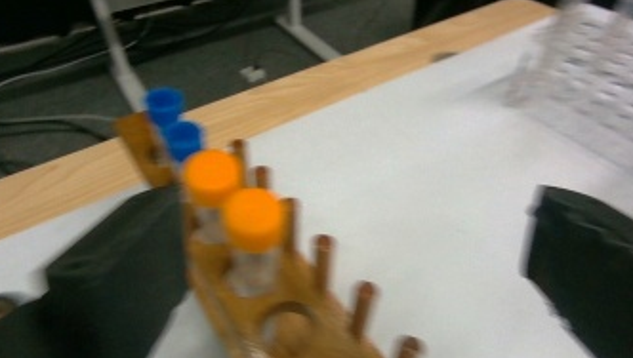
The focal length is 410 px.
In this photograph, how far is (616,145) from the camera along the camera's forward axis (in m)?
0.34

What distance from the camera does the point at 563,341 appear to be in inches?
9.13

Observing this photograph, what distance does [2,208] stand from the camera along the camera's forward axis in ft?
1.07

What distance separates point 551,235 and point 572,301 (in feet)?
0.04

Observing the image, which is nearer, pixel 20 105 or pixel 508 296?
pixel 508 296

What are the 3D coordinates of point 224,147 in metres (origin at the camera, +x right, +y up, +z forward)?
(-0.085, 0.029, 0.382)

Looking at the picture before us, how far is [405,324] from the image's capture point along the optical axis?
0.24 m

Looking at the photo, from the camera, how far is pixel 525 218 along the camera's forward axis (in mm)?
299

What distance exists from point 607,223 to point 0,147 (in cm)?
159.8

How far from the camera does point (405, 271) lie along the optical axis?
264 millimetres

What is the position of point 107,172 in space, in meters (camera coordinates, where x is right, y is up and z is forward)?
(-0.180, 0.006, 0.356)

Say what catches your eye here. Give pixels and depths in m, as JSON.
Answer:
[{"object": "rack", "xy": [315, 355], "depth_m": 0.140}]

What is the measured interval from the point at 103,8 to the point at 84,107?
0.34 meters

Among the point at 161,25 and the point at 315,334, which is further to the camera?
the point at 161,25

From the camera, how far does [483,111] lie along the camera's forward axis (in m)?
0.39

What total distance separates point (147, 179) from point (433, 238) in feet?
0.61

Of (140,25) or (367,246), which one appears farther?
(140,25)

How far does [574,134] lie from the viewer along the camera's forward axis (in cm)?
36.2
